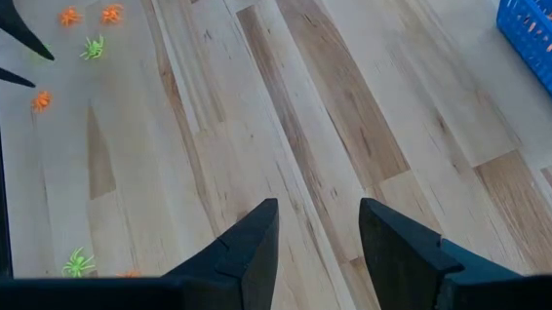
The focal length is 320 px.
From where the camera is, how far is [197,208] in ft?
1.00

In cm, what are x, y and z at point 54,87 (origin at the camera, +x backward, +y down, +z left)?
(-39.1, -8.1, 26.5)

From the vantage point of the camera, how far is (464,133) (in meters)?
0.26

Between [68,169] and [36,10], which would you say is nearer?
[68,169]

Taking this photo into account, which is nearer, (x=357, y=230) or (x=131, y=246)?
(x=357, y=230)

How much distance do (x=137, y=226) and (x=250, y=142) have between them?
138 mm

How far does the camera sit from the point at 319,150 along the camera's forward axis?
28.7cm

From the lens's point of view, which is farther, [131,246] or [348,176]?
[131,246]

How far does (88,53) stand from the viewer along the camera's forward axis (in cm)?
39.1

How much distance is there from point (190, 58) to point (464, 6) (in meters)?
0.28

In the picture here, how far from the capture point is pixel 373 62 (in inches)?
11.62

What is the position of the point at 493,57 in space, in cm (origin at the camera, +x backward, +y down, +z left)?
(-26.7, -8.6, -19.1)

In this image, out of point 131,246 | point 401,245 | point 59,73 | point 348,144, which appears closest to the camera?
point 401,245

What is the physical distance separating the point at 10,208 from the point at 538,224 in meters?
0.51

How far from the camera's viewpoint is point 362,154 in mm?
276

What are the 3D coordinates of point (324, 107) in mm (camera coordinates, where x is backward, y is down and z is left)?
(-297, -44, -46)

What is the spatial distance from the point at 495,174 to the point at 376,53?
148 mm

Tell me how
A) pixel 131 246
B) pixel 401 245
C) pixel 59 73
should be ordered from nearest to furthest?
pixel 401 245, pixel 131 246, pixel 59 73

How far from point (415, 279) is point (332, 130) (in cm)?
23.0

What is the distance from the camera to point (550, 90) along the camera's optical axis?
24.1cm

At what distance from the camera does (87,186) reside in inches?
13.51

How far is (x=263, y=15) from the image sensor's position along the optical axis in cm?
34.0

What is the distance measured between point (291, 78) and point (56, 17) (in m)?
0.33
